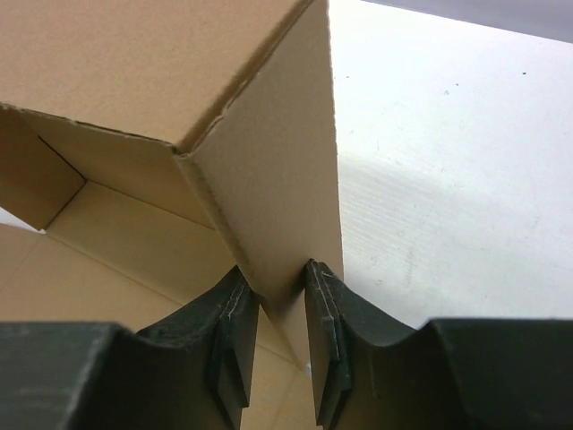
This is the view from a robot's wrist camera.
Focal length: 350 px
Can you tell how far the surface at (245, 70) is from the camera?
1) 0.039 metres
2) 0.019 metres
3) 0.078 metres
3)
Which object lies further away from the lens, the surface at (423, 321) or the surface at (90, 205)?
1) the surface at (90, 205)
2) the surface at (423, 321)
1)
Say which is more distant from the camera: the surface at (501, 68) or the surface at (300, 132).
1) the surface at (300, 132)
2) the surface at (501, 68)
2)
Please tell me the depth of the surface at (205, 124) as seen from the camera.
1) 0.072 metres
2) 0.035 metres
1)
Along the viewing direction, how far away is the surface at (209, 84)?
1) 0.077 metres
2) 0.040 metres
1)
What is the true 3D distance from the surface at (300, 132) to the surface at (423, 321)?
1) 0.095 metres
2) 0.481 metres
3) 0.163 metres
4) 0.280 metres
3)
